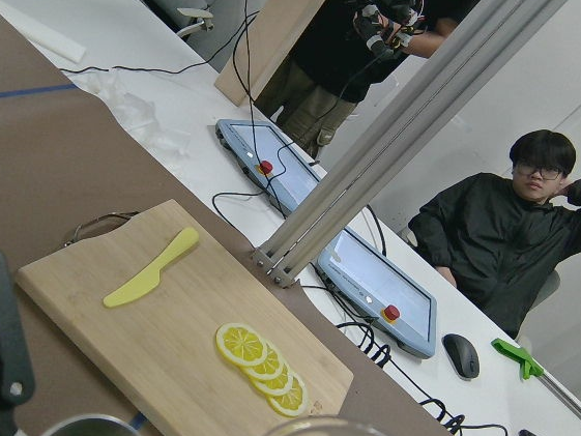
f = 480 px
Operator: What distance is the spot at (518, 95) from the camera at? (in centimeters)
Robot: 222.1 centimeters.
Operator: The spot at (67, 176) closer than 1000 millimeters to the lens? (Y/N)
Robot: Y.
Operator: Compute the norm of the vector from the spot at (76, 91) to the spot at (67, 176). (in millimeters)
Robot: 184 millimeters.
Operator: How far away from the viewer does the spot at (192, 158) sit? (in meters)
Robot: 0.964 meters.
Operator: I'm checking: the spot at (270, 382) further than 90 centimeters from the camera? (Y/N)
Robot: N.
